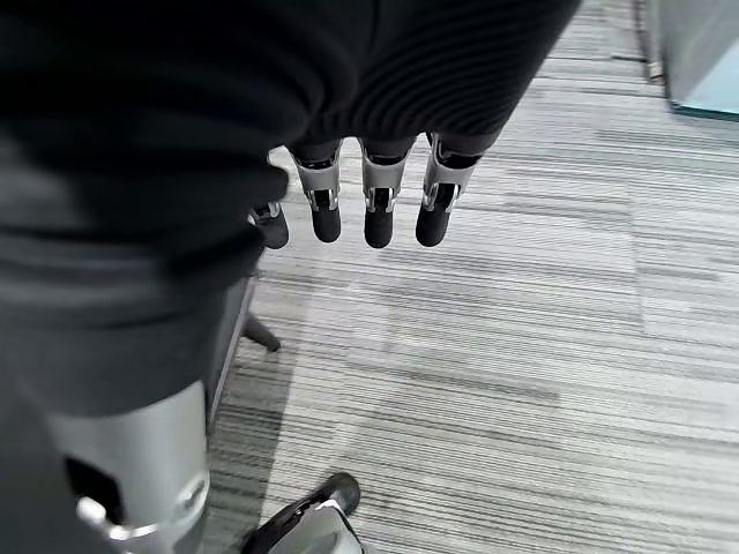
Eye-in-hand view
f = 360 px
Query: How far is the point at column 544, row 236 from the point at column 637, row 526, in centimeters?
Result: 43.1cm
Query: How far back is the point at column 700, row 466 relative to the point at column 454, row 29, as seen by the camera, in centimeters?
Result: 42.3cm
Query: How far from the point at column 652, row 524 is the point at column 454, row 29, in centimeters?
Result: 64.8cm
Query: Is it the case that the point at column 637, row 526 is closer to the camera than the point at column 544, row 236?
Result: yep
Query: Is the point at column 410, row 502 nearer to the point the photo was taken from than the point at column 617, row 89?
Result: yep
